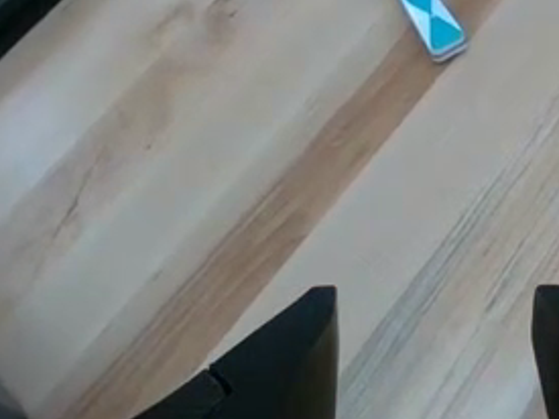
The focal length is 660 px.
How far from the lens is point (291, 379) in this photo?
0.073 metres

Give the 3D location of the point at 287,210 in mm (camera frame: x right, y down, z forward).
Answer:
(4, 0, 249)

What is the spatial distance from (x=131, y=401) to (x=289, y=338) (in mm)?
168

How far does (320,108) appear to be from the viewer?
26.7 centimetres

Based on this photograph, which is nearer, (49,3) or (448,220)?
(448,220)

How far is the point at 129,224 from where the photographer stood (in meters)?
0.278

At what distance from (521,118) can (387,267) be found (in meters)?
0.072

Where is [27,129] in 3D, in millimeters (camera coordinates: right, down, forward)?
(-119, -39, 336)

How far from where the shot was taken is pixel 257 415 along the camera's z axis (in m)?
0.065

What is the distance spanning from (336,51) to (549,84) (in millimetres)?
92

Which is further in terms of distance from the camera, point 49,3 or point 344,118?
point 49,3

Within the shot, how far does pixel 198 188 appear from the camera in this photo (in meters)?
0.272

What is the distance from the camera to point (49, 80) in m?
0.349

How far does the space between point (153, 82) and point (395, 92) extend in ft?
0.394

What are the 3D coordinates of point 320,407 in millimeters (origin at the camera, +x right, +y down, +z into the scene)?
(6, 26, 88)

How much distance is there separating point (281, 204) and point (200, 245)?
0.114 ft

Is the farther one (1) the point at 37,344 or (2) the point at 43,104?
(2) the point at 43,104

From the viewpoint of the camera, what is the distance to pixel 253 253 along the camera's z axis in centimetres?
24.6

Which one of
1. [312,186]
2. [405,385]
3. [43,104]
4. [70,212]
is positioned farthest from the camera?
[43,104]

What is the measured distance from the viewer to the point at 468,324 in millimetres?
199

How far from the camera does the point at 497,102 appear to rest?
23.3cm

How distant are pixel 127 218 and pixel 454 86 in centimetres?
14.2

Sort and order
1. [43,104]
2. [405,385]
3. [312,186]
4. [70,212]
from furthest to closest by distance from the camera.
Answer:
[43,104], [70,212], [312,186], [405,385]
